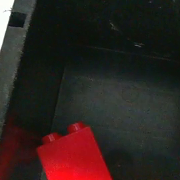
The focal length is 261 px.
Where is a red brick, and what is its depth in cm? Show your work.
Location: (77, 168)
Endpoints: (47, 178), (102, 155)
Apparent size = √((102 − 47)² + (178 − 155)²) = 60 px
Physical size ≈ 3.1 cm
Depth = focal length × physical size ÷ apparent size = 261 × 3.1 ÷ 60 = 13.5 cm
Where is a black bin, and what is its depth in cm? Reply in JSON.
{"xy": [12, 72], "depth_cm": 10.5}
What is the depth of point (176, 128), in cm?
17.6
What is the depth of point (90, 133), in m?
0.143
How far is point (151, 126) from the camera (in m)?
0.177
